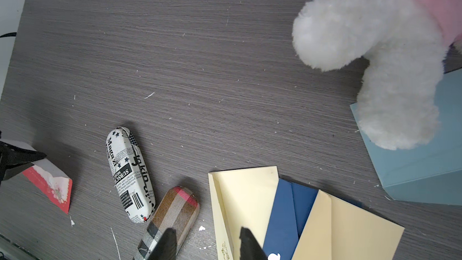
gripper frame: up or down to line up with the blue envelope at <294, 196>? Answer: Down.
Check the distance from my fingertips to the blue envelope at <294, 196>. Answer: Roughly 21.4cm.
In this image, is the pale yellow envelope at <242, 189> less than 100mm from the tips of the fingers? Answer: no
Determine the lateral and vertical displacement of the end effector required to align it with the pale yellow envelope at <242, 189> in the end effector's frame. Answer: Right by 4.6cm / down by 11.9cm.
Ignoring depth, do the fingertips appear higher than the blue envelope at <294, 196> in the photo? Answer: No.
